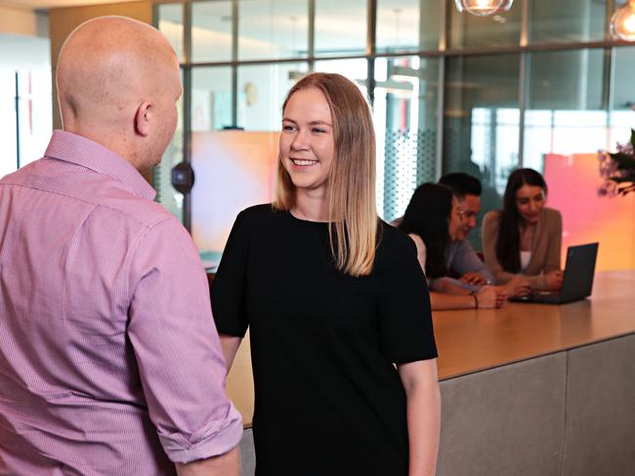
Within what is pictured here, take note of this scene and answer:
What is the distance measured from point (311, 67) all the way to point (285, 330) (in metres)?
8.71

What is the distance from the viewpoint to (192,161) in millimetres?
11266

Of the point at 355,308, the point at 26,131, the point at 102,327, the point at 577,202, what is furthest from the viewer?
the point at 26,131

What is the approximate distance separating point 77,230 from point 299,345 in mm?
671

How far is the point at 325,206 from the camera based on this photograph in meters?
1.98

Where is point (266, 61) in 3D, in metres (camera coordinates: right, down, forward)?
(-0.57, -1.96, 10.57)

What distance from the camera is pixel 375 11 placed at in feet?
32.1

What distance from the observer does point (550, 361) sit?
330cm

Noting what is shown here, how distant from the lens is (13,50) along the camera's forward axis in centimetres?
1330

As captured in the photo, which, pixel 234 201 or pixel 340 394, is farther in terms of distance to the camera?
pixel 234 201

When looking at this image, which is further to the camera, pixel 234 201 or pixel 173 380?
pixel 234 201

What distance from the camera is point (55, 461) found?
1.42m

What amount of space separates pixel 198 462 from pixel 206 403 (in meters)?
0.09

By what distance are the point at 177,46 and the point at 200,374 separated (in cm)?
1035

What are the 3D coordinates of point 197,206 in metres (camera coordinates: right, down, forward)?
(-1.41, -0.37, 11.16)

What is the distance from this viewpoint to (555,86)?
853 centimetres

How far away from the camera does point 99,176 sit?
1.40m

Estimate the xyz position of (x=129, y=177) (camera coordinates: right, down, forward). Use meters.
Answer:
(-0.28, -0.09, 1.42)

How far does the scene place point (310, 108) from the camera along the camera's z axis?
1934mm

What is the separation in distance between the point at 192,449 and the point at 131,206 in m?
0.36

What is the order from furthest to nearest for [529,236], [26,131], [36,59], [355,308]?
[26,131] → [36,59] → [529,236] → [355,308]

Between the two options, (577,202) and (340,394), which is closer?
(340,394)

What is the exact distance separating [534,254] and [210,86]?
6.47m
